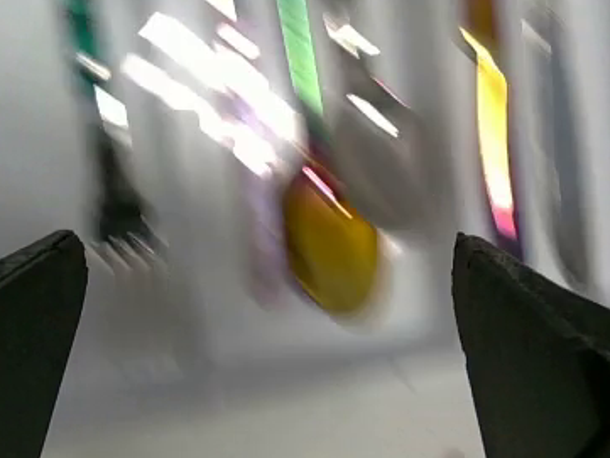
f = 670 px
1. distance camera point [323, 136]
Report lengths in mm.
261
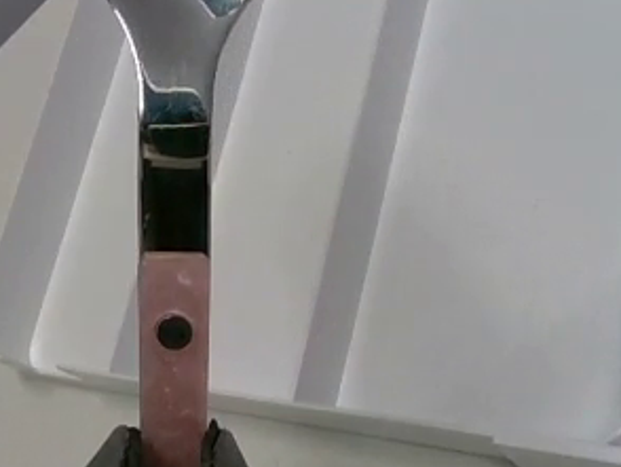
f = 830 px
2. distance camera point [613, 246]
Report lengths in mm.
277
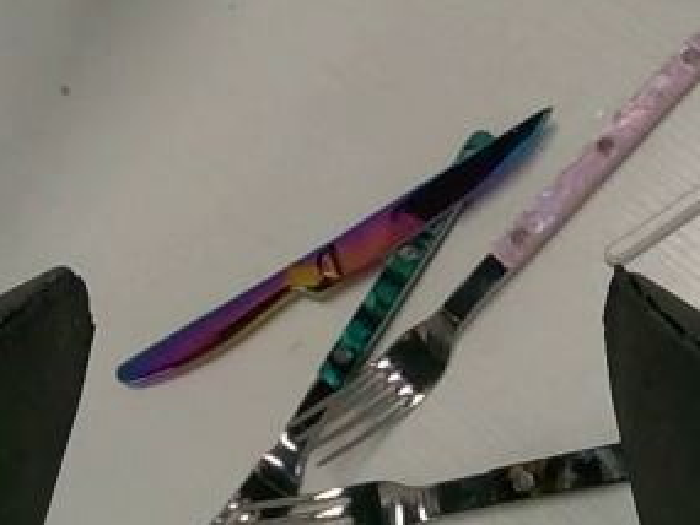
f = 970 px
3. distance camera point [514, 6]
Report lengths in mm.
392
